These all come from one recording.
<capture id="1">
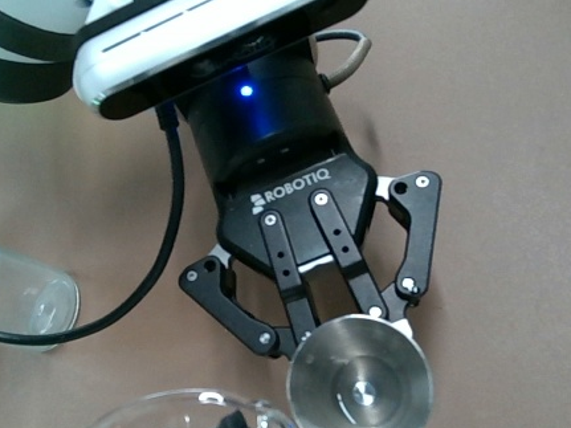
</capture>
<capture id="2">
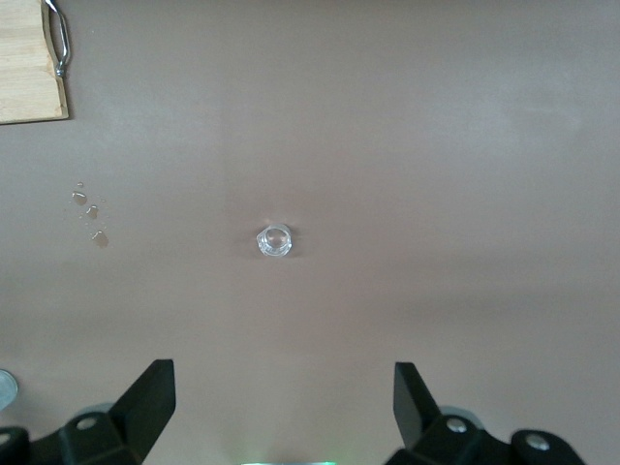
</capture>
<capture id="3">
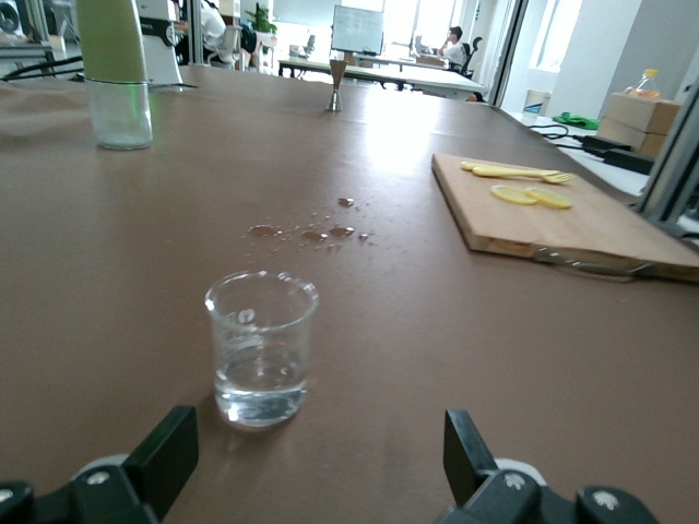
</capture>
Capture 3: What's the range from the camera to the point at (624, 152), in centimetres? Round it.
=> 92
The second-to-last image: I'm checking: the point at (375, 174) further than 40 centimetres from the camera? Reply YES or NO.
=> YES
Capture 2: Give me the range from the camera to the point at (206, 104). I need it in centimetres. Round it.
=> 59
